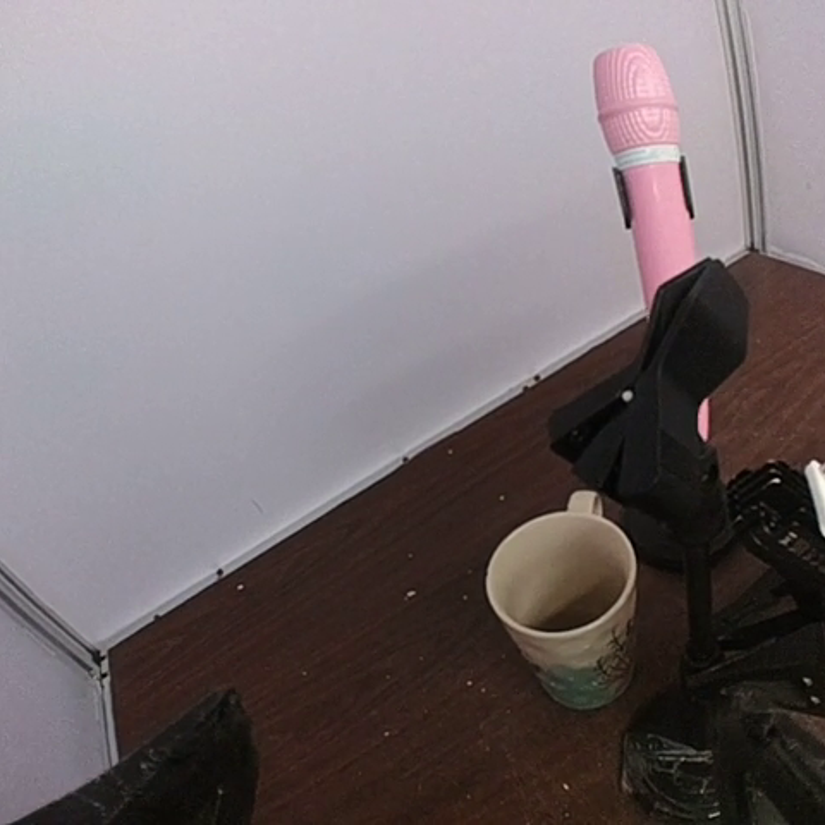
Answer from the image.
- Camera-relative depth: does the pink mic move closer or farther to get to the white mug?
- farther
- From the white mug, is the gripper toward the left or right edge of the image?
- left
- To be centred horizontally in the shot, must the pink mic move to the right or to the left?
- left
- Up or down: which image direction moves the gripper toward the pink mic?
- up
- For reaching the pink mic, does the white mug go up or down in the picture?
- up
